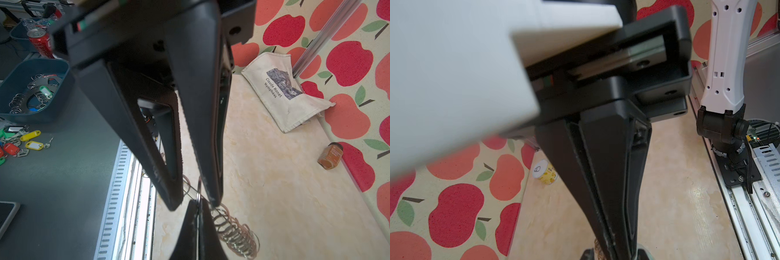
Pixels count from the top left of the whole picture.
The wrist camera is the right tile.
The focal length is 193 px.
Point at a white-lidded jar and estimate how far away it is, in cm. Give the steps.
Pixel: (544, 172)
Edge pixels: (535, 163), (552, 182)
Size in pixels = √((552 - 535)² + (182 - 163)²) = 25 px
Physical size ≈ 9.4 cm
Distance = focal length × physical size / size in pixels = 193 × 9.4 / 25 = 72.6 cm
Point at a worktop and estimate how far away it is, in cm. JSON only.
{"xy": [676, 205], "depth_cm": 47.3}
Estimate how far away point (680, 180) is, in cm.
49.9
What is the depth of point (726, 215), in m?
0.412
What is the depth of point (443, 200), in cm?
60.3
